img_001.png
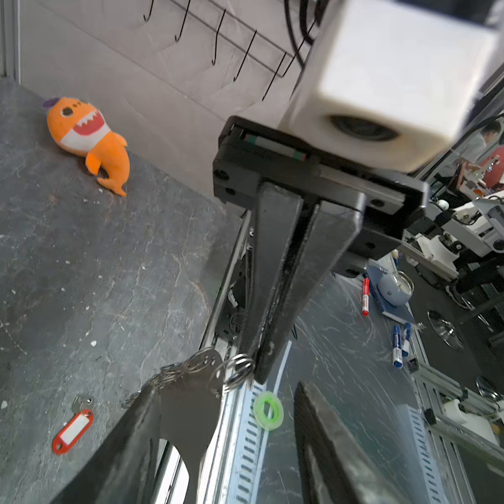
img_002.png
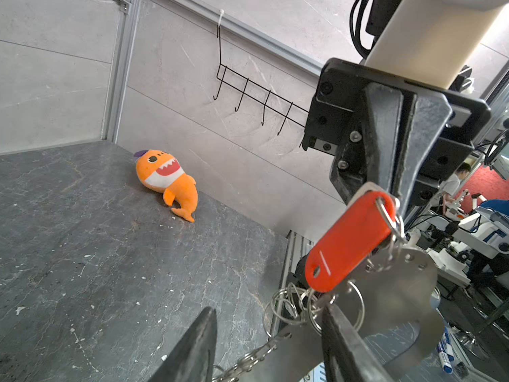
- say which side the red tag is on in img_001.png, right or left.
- left
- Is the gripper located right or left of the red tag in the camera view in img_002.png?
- left
